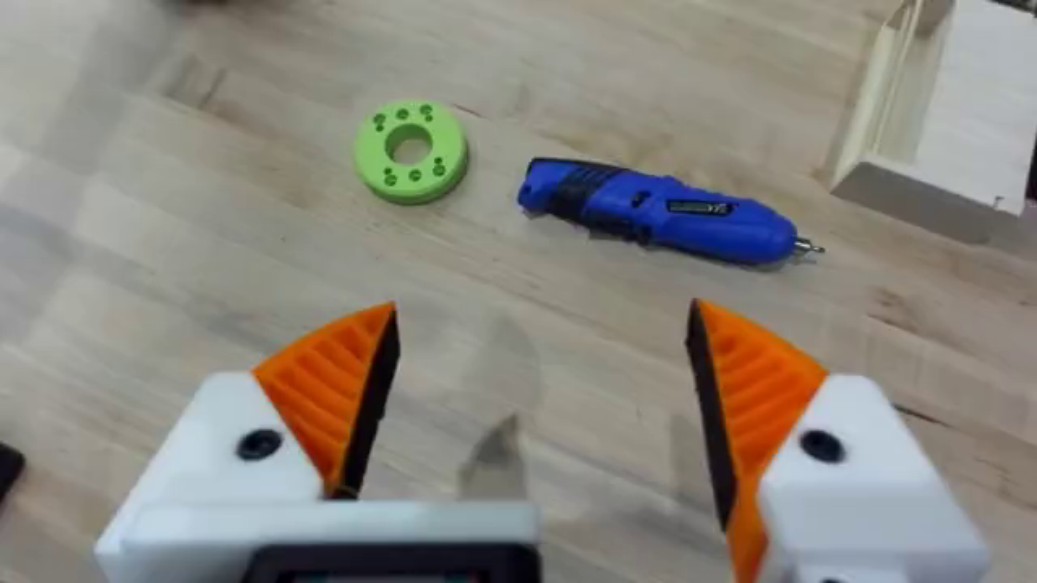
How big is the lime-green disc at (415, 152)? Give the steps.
Real size ≈ 8.8 cm
Opposite edges: (355, 152), (467, 152)
Size in the image = 467 - 355 = 112 px
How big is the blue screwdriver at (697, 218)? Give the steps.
Real size ≈ 22.1 cm
Opposite edges: (524, 184), (810, 241)
Size in the image = sqrt((810 - 524)^2 + (241 - 184)^2) = 292 px
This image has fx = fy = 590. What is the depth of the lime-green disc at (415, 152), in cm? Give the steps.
Distance from the camera = focal length * real size / size in the image = 590 * 8.8 / 112 = 46.4 cm
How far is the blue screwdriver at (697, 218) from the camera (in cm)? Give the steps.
Distance from the camera = focal length * real size / size in the image = 590 * 22.1 / 292 = 44.7 cm
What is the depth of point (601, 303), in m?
0.448
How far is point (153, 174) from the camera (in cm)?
48.7
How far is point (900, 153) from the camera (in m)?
0.439
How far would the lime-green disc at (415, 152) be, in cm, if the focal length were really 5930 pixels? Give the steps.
Distance from the camera = focal length * real size / size in the image = 5930 * 8.8 / 112 = 465.9 cm
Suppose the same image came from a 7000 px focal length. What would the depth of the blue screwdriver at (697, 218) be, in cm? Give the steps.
Distance from the camera = focal length * real size / size in the image = 7000 * 22.1 / 292 = 529.8 cm
